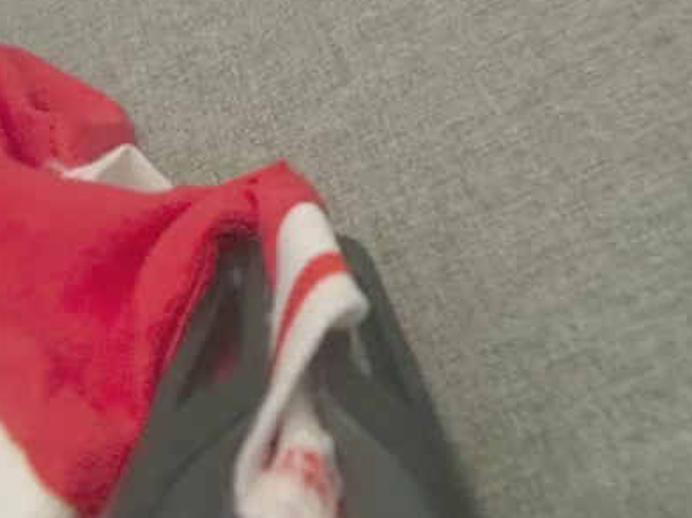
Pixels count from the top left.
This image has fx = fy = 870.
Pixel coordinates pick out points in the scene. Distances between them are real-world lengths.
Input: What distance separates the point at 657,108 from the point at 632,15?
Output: Close to 18mm.
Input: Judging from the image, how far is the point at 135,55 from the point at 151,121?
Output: Best guess: 21mm.
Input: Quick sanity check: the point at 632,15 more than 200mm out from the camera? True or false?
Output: false
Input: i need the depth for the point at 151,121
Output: Close to 155mm.
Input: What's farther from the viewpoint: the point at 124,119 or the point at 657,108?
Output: It would be the point at 124,119.
